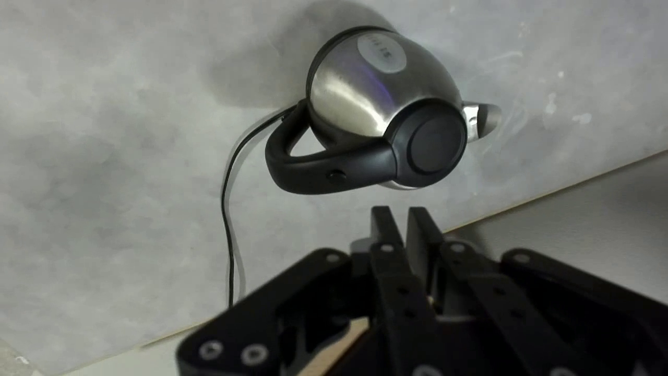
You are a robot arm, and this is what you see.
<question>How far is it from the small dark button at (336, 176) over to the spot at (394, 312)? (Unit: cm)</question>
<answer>24.2 cm</answer>
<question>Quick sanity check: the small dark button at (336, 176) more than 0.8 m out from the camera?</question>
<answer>no</answer>
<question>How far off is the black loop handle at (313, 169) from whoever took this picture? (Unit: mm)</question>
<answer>328 mm</answer>
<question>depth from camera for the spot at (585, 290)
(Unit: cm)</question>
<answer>10.4 cm</answer>
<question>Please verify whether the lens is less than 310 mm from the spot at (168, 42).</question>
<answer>no</answer>
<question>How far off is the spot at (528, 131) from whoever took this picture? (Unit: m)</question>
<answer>0.614 m</answer>
